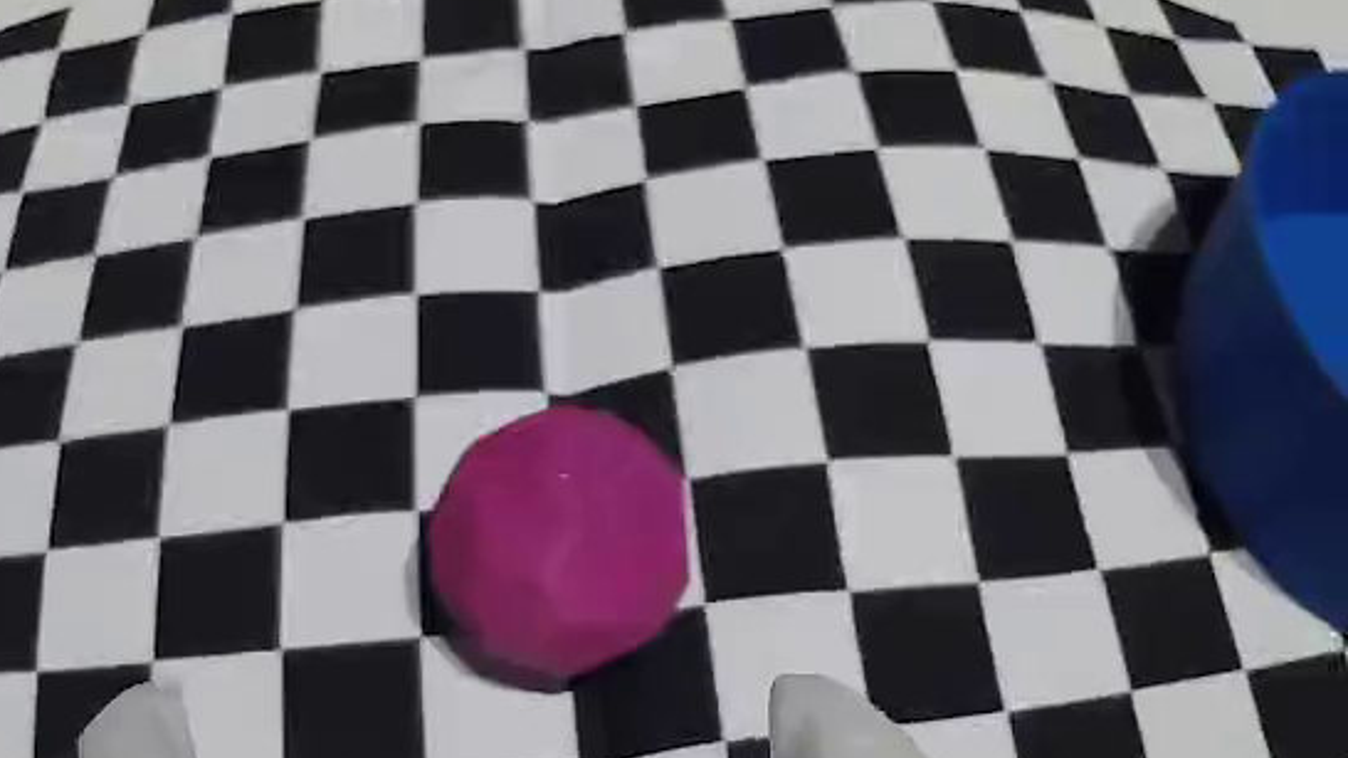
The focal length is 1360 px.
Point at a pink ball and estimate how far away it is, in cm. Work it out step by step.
Location: (561, 544)
Endpoints: (435, 602), (684, 483)
Size in pixels = sqrt((684 - 435)^2 + (602 - 483)^2) = 276 px
Physical size ≈ 3.5 cm
Depth = focal length * physical size / size in pixels = 1360 * 3.5 / 276 = 17.2 cm
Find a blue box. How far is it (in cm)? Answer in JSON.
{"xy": [1275, 369], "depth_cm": 17.5}
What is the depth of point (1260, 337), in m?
0.18
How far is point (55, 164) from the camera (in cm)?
23.7
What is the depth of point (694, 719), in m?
0.18
